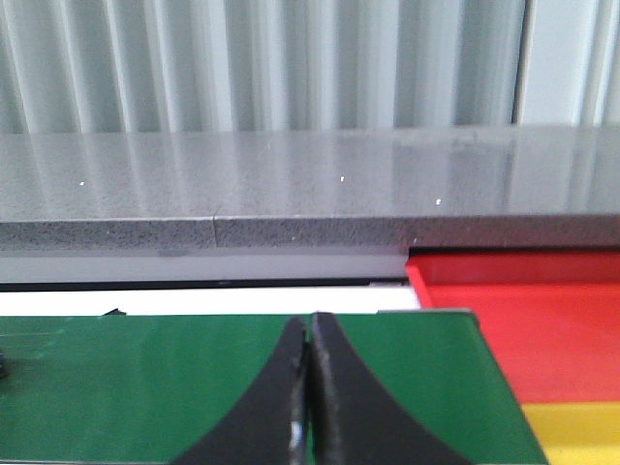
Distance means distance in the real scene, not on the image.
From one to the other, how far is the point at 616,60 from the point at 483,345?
0.877m

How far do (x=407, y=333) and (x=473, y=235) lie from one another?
0.693ft

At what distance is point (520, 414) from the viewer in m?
0.280

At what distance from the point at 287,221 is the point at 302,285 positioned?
0.095m

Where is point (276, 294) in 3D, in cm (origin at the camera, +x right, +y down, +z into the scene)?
(-3.5, 8.7, 56.0)

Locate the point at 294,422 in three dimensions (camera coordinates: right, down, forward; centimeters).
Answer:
(-0.2, 3.0, 7.0)

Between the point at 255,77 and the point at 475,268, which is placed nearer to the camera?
the point at 475,268

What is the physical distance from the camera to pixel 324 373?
86mm

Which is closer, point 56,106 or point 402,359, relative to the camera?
point 402,359

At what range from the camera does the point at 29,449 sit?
0.878ft

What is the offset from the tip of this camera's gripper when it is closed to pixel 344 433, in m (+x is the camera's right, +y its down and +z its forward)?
(0.002, -0.002, -0.049)

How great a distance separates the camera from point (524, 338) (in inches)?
17.85

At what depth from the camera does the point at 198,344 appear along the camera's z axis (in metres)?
0.354

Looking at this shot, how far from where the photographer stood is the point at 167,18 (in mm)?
946

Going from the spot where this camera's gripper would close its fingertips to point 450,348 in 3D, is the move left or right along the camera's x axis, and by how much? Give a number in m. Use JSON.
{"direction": "right", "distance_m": 0.099}

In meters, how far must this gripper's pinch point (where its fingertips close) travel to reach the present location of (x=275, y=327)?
0.260

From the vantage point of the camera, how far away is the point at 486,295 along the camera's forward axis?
20.96 inches

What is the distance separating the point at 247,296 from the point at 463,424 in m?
0.327

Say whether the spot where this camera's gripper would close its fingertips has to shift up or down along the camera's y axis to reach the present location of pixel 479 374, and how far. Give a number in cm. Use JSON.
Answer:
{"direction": "down", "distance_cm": 6.8}

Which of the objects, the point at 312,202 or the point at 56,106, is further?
the point at 56,106

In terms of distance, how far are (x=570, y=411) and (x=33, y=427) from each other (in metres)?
0.346

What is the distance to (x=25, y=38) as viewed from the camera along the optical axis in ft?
3.166

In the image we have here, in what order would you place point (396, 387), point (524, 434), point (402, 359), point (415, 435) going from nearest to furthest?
point (415, 435)
point (524, 434)
point (396, 387)
point (402, 359)

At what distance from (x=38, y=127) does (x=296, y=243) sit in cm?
77.3

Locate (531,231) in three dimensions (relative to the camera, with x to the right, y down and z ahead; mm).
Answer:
(242, 11, 519)

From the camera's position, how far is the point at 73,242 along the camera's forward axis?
559mm

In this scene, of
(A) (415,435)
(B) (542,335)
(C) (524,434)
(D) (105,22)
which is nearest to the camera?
(A) (415,435)
